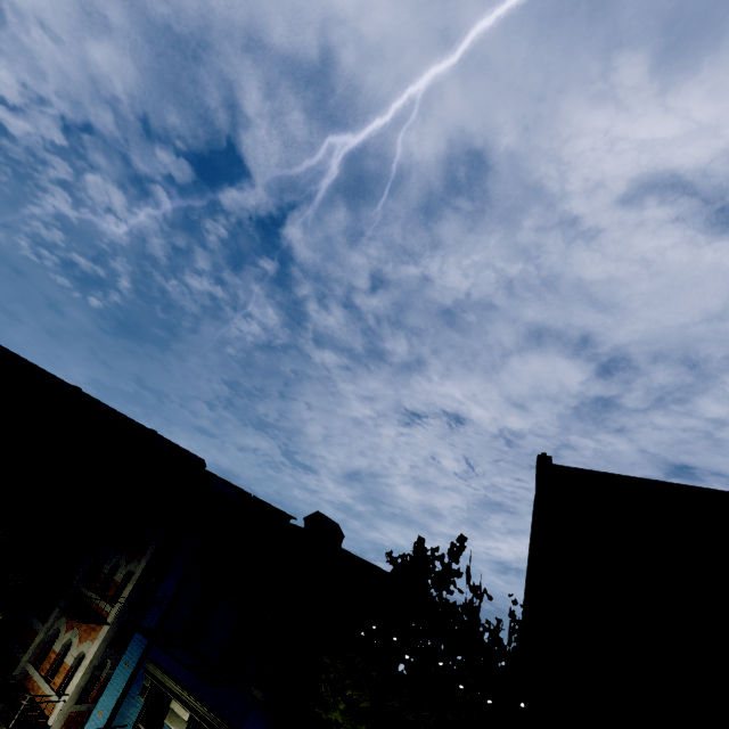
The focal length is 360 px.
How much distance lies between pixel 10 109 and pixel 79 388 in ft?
334

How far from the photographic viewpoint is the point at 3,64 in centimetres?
7475

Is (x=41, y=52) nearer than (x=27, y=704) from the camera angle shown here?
No

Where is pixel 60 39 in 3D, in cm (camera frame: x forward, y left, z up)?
(7769, 6470, 6931)

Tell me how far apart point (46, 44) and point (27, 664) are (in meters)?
115

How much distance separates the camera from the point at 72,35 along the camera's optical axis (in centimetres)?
7831

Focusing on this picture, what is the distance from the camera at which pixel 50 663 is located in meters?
12.3

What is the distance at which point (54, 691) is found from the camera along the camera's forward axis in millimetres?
11586

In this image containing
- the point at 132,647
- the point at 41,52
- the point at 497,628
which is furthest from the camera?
the point at 41,52

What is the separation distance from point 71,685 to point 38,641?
9.36 ft

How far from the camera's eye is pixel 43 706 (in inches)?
452

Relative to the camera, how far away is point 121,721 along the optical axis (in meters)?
10.1

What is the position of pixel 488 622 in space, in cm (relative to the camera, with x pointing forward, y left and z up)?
(624, -212, -442)

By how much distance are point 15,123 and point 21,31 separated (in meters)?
17.3

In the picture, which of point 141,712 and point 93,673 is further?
point 93,673

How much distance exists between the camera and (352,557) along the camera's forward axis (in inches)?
472

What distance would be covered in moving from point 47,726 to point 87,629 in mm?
2386

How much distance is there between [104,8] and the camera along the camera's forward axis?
78.4 metres

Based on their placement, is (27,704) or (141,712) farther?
(27,704)

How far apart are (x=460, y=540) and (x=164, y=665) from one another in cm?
1086

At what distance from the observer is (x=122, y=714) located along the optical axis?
1021cm

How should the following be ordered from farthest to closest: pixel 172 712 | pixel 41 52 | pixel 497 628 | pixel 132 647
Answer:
pixel 41 52 → pixel 132 647 → pixel 172 712 → pixel 497 628

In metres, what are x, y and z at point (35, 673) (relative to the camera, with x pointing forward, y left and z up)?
(12.24, 11.04, -10.39)
